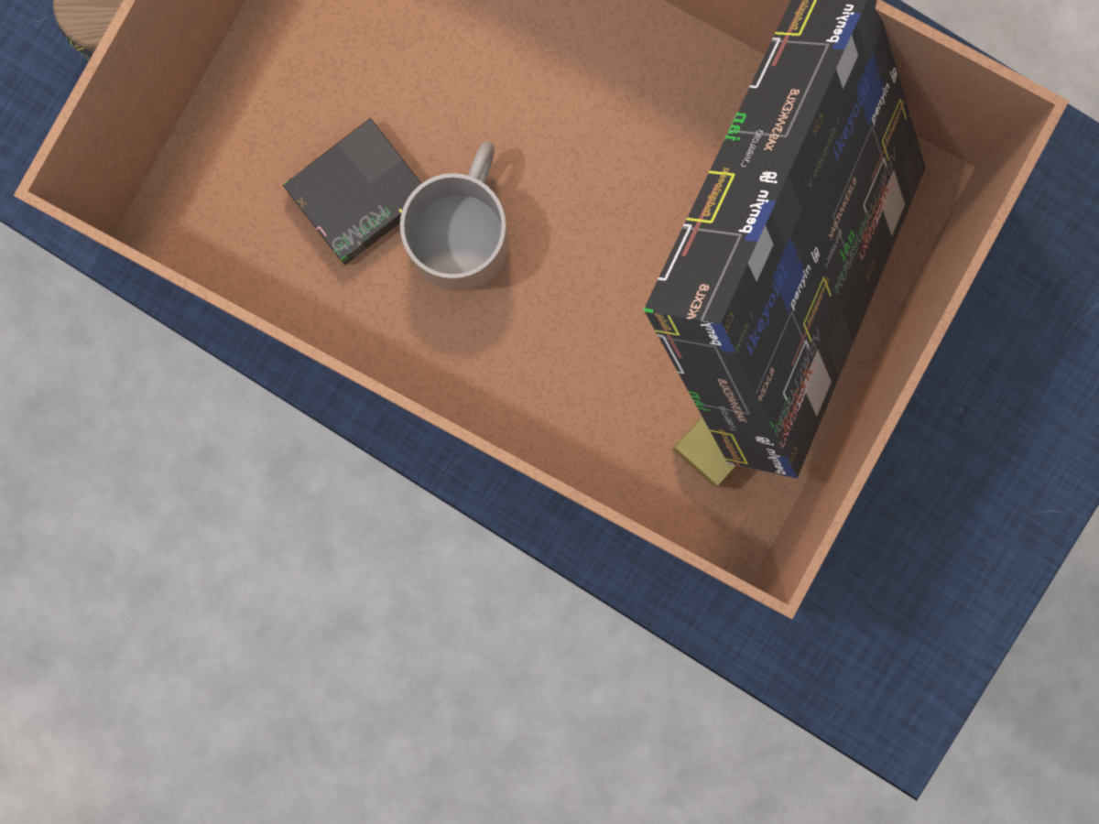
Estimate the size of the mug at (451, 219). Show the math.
Physical span ≈ 8.9 cm
Endpoints: (445, 174), (462, 289)
Span in pixels = √((462 − 445)² + (289 − 174)²) = 116 px
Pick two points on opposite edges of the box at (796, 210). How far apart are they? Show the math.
Physical span ≈ 30.6 cm
Endpoints: (707, 426), (878, 13)
Span in pixels = √((878 − 707)² + (426 − 13)²) = 447 px
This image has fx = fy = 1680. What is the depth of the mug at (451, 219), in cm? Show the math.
Distance from the camera = focal length × physical span ÷ span in pixels = 1680 × 8.9 ÷ 116 = 128.9 cm
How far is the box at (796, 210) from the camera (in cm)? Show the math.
Distance from the camera = focal length × physical span ÷ span in pixels = 1680 × 30.6 ÷ 447 = 115.0 cm
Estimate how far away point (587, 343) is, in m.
1.351
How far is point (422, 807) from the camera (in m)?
2.179
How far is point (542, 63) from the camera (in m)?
1.362
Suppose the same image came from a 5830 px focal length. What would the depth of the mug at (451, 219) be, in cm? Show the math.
Distance from the camera = focal length × physical span ÷ span in pixels = 5830 × 8.9 ÷ 116 = 447.3 cm
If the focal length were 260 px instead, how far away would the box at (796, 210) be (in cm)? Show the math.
Distance from the camera = focal length × physical span ÷ span in pixels = 260 × 30.6 ÷ 447 = 17.8 cm
